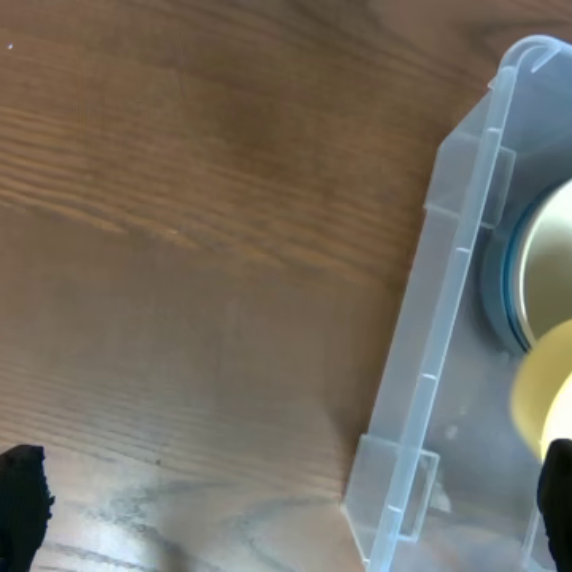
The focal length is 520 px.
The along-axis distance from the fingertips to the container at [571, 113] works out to 0.34 meters.
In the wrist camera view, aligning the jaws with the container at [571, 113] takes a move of 0.22 meters to the right and 0.02 meters up.
